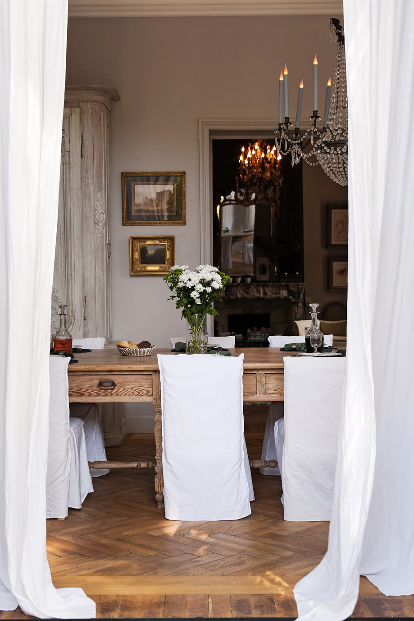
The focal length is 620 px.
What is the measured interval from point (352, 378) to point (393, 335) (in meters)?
0.29

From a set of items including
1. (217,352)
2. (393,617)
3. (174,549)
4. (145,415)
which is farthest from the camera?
(145,415)

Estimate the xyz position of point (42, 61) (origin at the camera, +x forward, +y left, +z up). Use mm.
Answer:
(2317, 615, 932)

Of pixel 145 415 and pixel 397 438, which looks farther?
pixel 145 415

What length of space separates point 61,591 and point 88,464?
125 cm

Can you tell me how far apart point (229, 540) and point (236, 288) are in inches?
244

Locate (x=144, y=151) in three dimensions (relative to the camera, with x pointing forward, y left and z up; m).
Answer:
(5.48, 0.55, 1.40)

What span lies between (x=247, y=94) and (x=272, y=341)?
243 cm

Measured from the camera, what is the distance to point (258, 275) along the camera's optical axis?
31.0ft

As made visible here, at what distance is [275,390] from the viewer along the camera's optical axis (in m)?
3.40

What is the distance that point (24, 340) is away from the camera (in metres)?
2.29

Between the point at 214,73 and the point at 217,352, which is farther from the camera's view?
the point at 214,73

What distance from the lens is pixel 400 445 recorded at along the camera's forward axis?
2420mm

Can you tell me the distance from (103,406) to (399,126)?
131 inches

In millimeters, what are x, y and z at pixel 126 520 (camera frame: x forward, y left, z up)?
(3240, 425, -1106)

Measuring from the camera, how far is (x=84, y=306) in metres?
5.03

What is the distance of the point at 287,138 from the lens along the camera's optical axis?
3875 millimetres

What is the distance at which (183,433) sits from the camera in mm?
3184

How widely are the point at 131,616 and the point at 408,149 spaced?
79.7 inches

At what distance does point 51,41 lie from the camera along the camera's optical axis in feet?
7.56

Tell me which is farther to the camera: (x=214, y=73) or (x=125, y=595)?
(x=214, y=73)

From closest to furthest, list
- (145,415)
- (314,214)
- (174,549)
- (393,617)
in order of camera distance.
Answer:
(393,617) → (174,549) → (145,415) → (314,214)

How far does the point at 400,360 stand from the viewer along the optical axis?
2.40 metres
